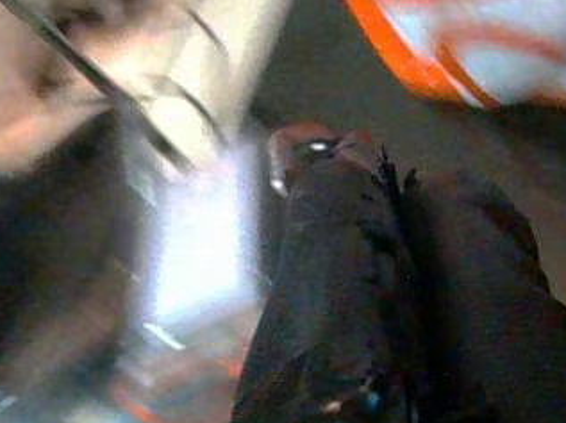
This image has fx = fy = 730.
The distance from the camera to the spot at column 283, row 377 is 0.063m.
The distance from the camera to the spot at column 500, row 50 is 0.180m.
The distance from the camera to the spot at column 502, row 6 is 0.157m.
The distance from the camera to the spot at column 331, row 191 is 0.078m.
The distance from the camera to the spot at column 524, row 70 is 0.184m.
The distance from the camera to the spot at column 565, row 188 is 0.185m.
